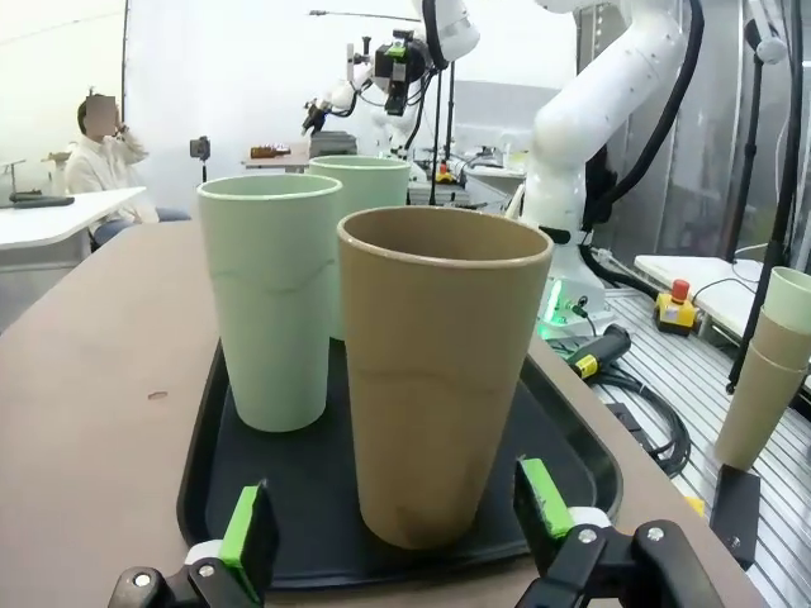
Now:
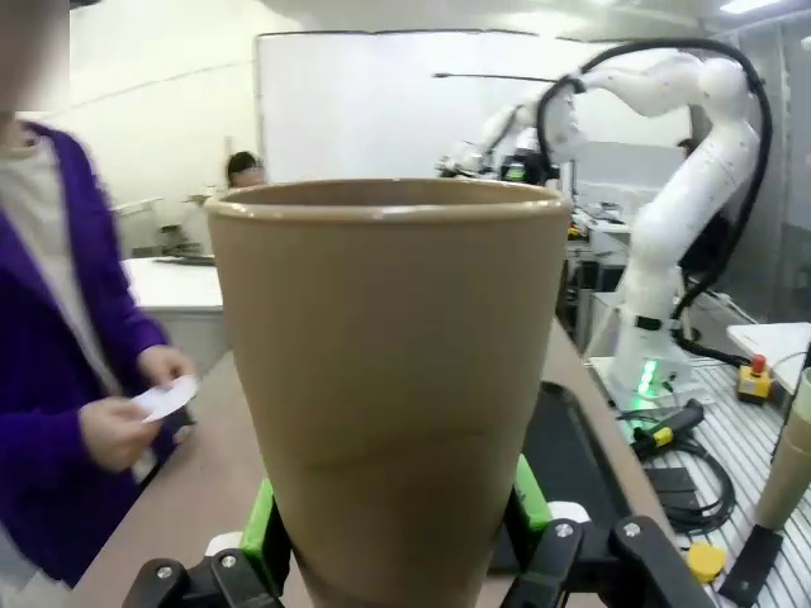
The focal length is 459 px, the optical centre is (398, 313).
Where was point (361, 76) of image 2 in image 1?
[231, 21]
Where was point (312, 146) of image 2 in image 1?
[174, 94]
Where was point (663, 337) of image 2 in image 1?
[570, 254]
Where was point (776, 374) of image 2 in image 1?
[700, 302]
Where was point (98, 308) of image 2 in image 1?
out of view
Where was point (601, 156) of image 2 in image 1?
[481, 100]
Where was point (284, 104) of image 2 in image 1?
[148, 50]
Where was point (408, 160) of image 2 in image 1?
[274, 109]
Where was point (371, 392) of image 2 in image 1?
moved
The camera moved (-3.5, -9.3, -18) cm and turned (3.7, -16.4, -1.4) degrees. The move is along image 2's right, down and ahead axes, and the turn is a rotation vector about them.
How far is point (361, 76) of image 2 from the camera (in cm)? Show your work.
Match in image 1: (231, 21)
Lens distortion: too large to triangulate
Depth: about 293.7 cm
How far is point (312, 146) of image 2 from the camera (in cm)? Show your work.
Match in image 1: (174, 94)
Lens distortion: too large to triangulate
Depth: about 314.7 cm
